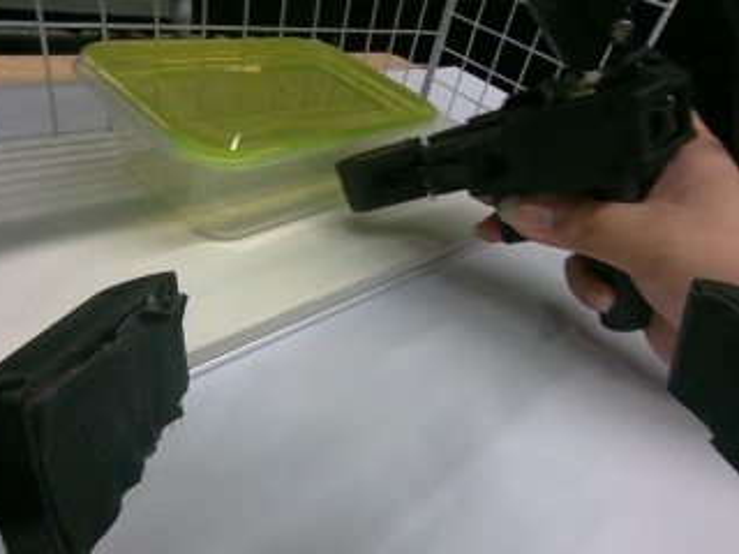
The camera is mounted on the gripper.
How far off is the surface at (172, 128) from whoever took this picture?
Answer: I'd say 19.2cm.
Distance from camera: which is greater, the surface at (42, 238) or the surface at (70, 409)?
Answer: Looks like the surface at (42, 238).
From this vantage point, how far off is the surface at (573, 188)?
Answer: Approximately 18.0cm.
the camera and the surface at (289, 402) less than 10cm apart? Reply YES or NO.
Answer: NO
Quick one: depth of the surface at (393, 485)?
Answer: I'd estimate 17.2cm.
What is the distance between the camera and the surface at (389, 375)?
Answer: The depth is 20.9cm.
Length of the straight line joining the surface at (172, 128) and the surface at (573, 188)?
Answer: Approximately 15.2cm.
